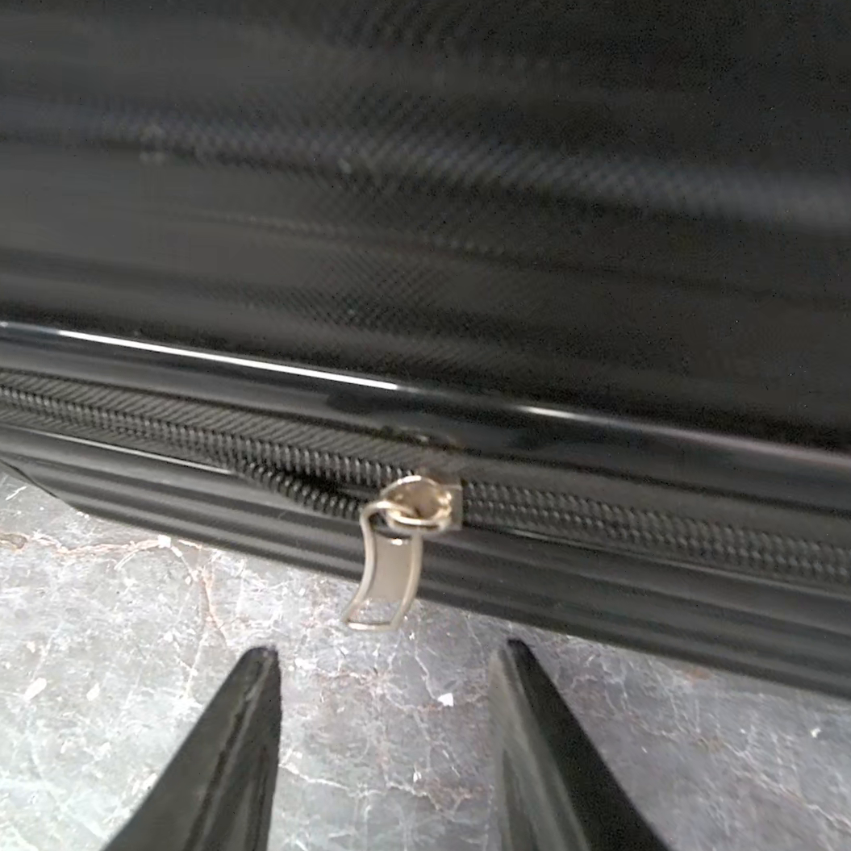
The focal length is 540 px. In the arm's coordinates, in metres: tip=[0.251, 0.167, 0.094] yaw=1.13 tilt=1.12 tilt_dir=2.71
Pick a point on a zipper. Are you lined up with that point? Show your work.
Zipper: pixel (378, 491)
Spot straight below the gripper: (397, 751)
Error right in the picture ≈ -0.002 m
Error up in the picture ≈ 0.027 m
Picture right, in the arm's axes = (cos(yaw), sin(yaw)) = (cos(1.13), sin(1.13)) = (0.427, 0.904)
Picture up, in the arm's axes = (-sin(yaw), cos(yaw)) = (-0.904, 0.427)
Move = error right × picture right + error up × picture up = -0.002 × (0.427, 0.904) + 0.027 × (-0.904, 0.427) = (-0.025, 0.010) m
New position = tip + move = (0.251, 0.167) + (-0.025, 0.010) = (0.226, 0.177) m
Distance to move = √((-0.025)² + 0.010²) = 0.027 m
Lined up (within 0.02 m)? 0.027 ≥ 0.02, so no
